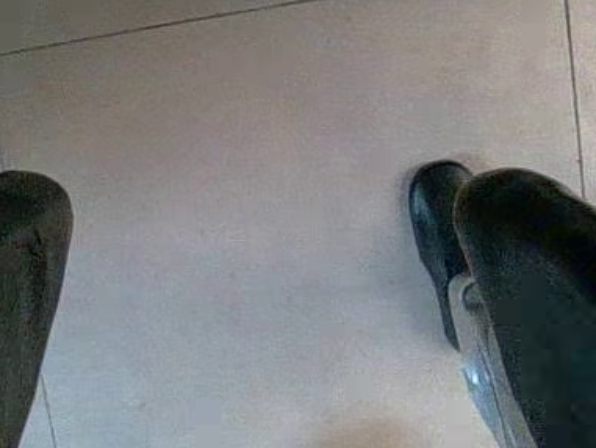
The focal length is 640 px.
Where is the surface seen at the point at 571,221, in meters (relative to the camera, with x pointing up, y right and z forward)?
(0.001, 0.035, 0.086)

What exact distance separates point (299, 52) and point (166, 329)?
13.70 inches

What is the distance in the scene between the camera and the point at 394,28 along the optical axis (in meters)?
0.650

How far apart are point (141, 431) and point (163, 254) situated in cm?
22.9

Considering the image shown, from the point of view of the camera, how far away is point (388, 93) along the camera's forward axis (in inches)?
26.17

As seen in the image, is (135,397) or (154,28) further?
(135,397)

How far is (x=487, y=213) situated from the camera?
0.331 ft

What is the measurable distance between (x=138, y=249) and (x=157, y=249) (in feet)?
0.073

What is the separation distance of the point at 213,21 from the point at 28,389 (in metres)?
0.618

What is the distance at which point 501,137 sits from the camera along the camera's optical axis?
0.671m

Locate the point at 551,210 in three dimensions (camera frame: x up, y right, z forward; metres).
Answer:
(0.002, 0.034, 0.090)

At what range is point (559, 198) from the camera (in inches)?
3.63

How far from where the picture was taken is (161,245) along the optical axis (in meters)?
0.714

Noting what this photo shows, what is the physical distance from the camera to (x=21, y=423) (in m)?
0.082

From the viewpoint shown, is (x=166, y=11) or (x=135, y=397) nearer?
(x=166, y=11)

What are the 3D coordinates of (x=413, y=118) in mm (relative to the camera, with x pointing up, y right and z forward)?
(110, 117, 670)

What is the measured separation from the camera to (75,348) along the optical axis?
75.7cm

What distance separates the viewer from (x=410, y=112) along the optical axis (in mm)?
668

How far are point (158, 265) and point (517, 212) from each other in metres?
0.655

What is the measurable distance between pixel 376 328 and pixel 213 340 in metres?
0.183
